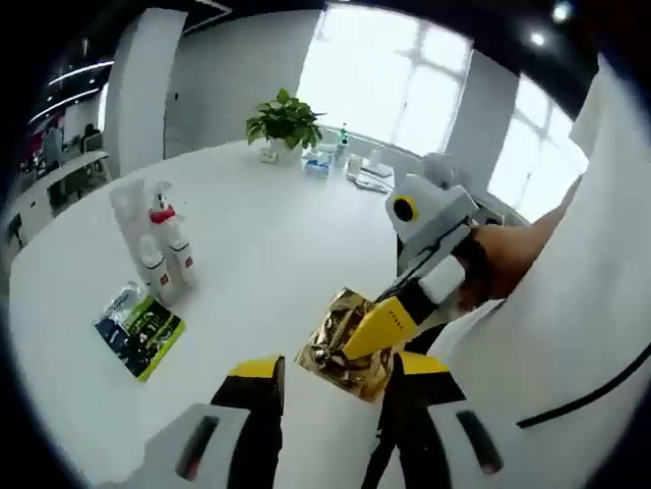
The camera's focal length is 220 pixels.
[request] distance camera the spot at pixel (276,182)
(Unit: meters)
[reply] Roughly 0.733 m from the viewpoint.
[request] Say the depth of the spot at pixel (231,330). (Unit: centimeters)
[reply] Depth: 26.3 cm.
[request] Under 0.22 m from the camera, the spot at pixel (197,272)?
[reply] Nope
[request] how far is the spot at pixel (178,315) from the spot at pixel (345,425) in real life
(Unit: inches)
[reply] About 10.7 in, straight-line.
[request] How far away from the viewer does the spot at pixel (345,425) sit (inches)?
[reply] I'd say 7.9 in.
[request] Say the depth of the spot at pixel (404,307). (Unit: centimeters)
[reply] 12.8 cm from the camera.
